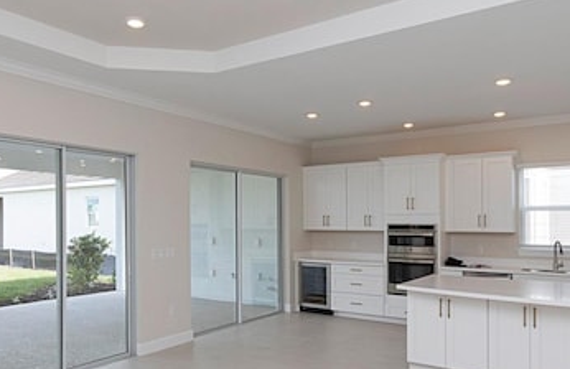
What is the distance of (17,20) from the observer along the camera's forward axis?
3682mm

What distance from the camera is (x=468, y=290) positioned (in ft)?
13.8

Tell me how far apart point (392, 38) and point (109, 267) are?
11.6ft

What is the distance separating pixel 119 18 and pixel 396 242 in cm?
481

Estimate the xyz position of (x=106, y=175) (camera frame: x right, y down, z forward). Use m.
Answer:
(-1.90, -0.08, 5.02)

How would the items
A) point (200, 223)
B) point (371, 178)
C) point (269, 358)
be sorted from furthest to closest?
1. point (371, 178)
2. point (200, 223)
3. point (269, 358)

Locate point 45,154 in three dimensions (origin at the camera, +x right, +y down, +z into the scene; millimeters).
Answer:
(-2272, -276, 4488)

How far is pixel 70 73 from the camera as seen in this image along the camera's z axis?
14.6 feet

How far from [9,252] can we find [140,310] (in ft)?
4.89

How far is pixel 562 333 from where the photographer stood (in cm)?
384

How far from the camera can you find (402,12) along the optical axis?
11.6 ft

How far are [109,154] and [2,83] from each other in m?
1.23

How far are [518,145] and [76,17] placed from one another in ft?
18.5

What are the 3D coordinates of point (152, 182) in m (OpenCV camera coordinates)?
(-1.49, -0.01, 5.33)

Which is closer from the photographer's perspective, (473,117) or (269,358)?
(269,358)

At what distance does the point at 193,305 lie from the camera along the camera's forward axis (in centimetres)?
610

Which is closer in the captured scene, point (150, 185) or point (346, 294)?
point (150, 185)

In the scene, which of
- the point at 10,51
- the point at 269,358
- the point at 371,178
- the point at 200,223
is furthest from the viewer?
the point at 371,178

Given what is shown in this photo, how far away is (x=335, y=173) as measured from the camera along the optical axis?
306 inches

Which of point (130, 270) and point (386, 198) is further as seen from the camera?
point (386, 198)

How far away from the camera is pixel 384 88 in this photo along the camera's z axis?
16.5 feet

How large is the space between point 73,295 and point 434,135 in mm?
5414

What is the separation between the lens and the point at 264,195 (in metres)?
7.42
